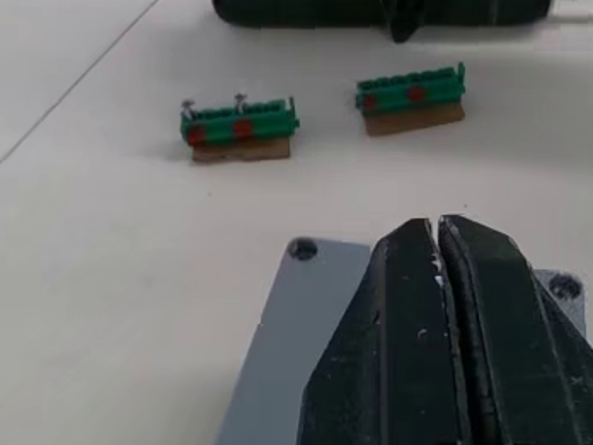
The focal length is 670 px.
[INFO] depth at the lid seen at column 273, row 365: 15 cm.
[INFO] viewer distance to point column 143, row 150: 29 cm.
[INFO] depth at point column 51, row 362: 23 cm.
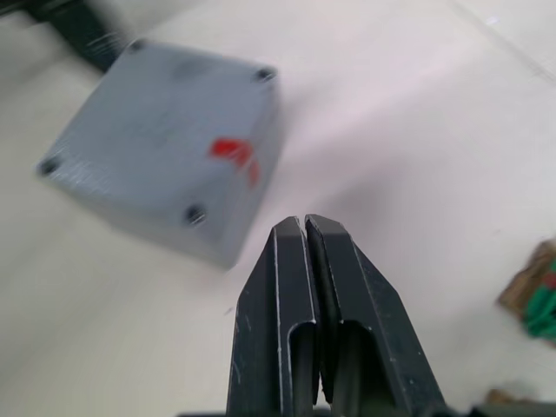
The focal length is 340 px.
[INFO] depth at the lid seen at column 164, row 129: 13 cm.
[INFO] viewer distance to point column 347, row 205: 17 cm.
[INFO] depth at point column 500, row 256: 15 cm.
